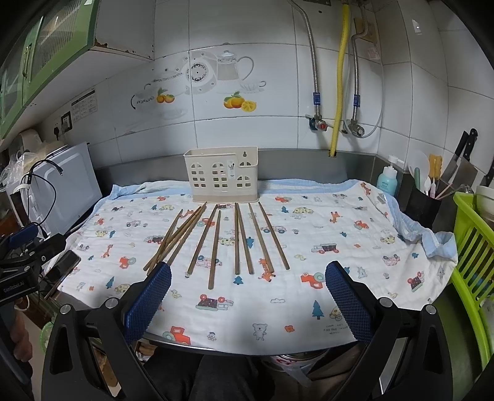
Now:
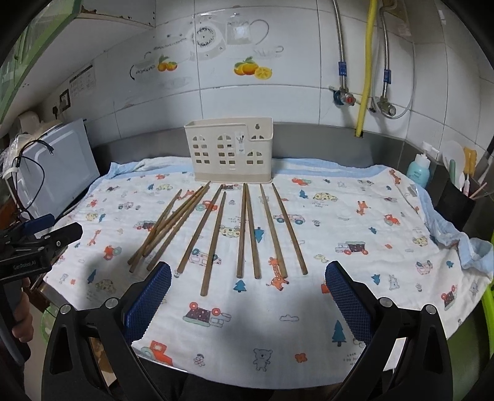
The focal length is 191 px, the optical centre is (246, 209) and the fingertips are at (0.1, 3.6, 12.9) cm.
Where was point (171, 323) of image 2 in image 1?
[186, 311]
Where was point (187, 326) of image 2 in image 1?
[200, 312]
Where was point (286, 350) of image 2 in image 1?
[277, 324]
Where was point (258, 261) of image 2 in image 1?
[251, 261]
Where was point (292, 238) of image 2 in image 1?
[276, 244]
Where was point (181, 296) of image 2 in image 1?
[192, 291]
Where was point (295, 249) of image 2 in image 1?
[279, 251]
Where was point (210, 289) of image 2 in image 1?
[215, 284]
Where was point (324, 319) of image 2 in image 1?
[305, 300]
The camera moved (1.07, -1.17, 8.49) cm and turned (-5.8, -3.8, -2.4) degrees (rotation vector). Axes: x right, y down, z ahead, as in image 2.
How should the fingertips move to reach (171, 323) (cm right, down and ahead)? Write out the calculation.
Match in image 1: (186, 311)
Lens distortion: too large to triangulate
Depth by eye ≈ 19.0 cm
Right of the camera ≈ -9.3 cm
Down from the camera ≈ 13.9 cm
Offset = (right, down, depth) - fingertips = (-9.3, 13.9, 19.0) - (0.1, 3.6, 12.9) = (-9.4, 10.3, 6.1) cm
Between the fingers? no
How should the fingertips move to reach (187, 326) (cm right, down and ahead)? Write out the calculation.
Match in image 1: (200, 312)
Lens distortion: too large to triangulate
Depth by eye ≈ 18.8 cm
Right of the camera ≈ -7.0 cm
Down from the camera ≈ 14.0 cm
Offset = (right, down, depth) - fingertips = (-7.0, 14.0, 18.8) - (0.1, 3.6, 12.9) = (-7.1, 10.4, 5.9) cm
Between the fingers? no
